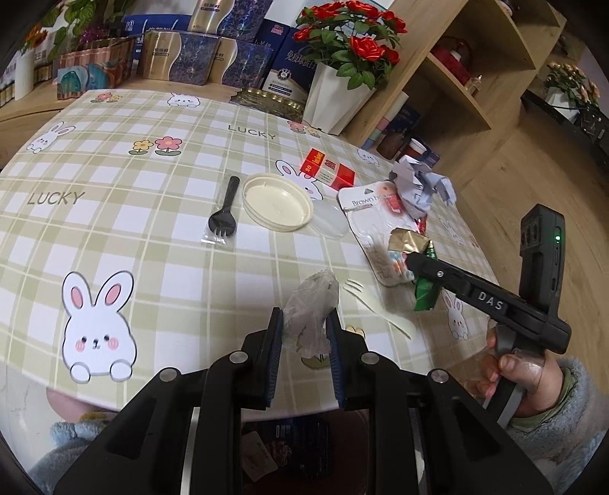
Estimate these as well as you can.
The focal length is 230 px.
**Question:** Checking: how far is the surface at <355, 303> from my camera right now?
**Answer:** Around 25.2 cm

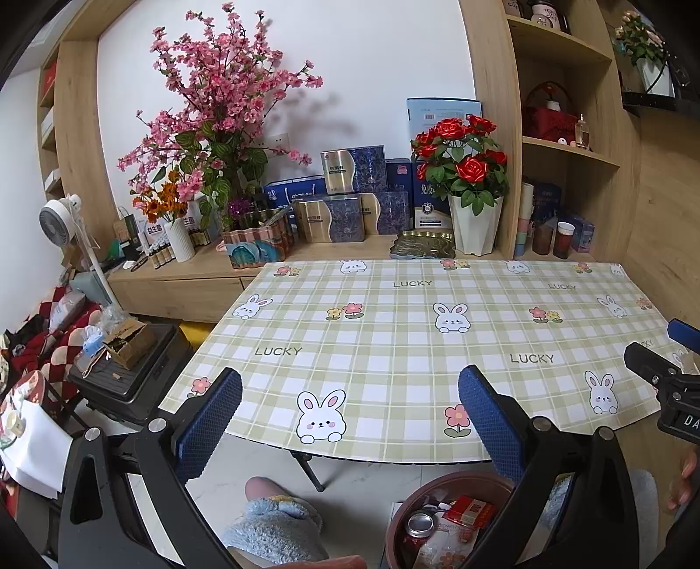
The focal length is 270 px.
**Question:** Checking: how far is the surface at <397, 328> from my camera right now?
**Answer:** Around 51.1 cm

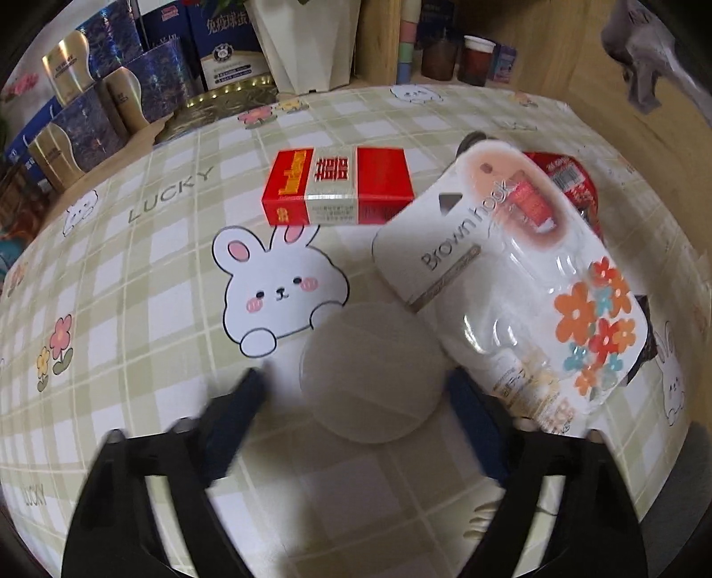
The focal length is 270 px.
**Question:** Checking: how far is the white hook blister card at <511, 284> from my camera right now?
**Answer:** Around 12.2 cm

